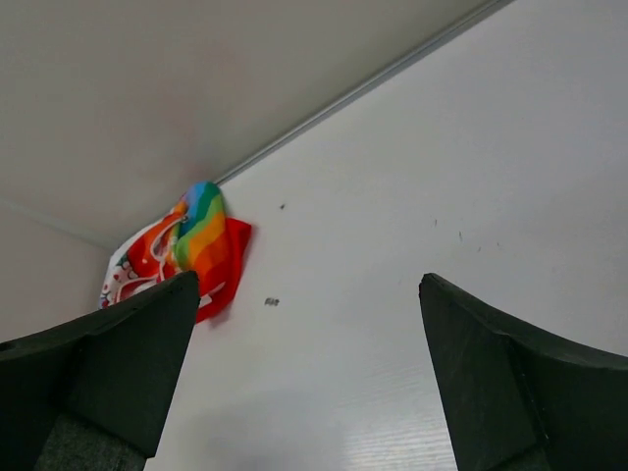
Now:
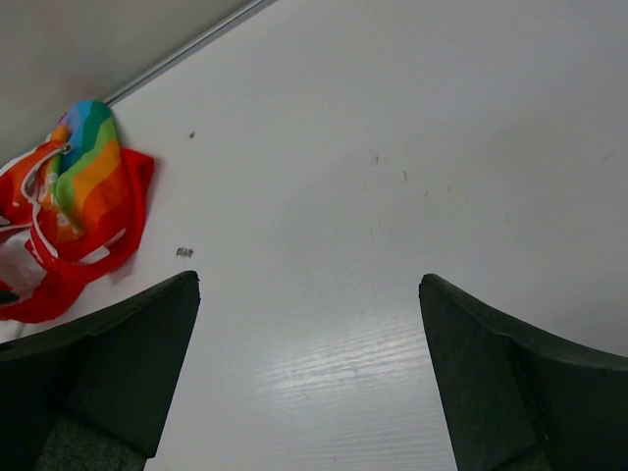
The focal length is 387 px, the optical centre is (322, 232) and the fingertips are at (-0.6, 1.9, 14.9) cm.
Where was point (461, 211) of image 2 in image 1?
[510, 264]
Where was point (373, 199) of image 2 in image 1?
[432, 255]
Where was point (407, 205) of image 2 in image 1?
[462, 260]
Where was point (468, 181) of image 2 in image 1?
[516, 238]
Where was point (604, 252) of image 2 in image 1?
out of view
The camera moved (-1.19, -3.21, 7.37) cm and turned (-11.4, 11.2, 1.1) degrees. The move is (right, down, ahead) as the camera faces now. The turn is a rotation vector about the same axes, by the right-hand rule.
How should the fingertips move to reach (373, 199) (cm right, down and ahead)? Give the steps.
Match in image 1: (432, 255)
Lens distortion: small
With the camera's turn undone = (432, 255) rotated by (11.4, -11.2, -1.1) degrees = (354, 177)
Disparity in y = 177 - 199 = -22 px
Pixels from centre = 177 - 232 = -55 px
Depth = (focal length * move down - pixels from centre * move ahead) / disparity = (387 * (-3.21) - (-55) * 7.37) / (-22) = (-1242.27 - (-405.35)) / (-22) = -836.92 / (-22) = 38.0 cm
Right of the camera = (x - centre x) * depth / focal length = (373 - 322) * 38.0 / 387 = 5.0 cm
Down from the camera = (y - centre y) * depth / focal length = (199 - 232) * 38.0 / 387 = -3.2 cm
From the fingertips = (right, down, depth) - fingertips = (5.0, -3.2, 38.0) - (-0.6, 1.9, 14.9) = (5.6, -5.1, 23.1) cm
Between the fingers? no
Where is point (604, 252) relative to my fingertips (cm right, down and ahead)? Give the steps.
Match in image 1: out of view, so can't triangulate
Depth ~ 28.9 cm
Right of the camera ~ 21.4 cm
Down from the camera ~ 1.5 cm
From the fingertips = (right, down, depth) - fingertips = (21.4, 1.5, 28.9) - (-0.6, 1.9, 14.9) = (22.0, -0.4, 14.0) cm
Between the fingers? no
